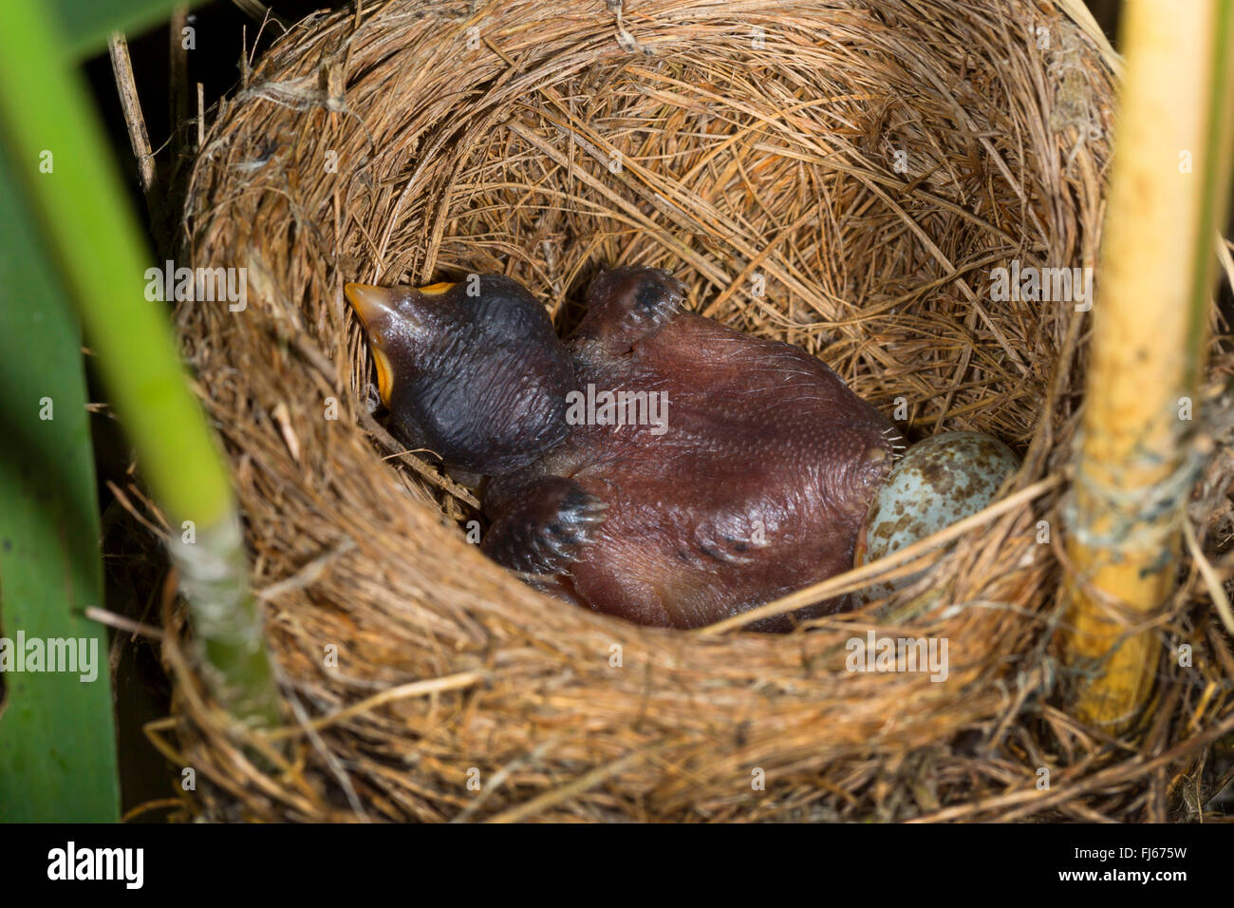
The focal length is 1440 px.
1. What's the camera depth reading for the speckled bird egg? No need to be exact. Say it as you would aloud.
Twelve centimetres.
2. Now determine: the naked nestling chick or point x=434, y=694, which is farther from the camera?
The naked nestling chick.
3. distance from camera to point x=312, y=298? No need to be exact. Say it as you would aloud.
Twelve centimetres.
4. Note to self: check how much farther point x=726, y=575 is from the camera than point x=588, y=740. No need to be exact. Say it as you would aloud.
Three centimetres.
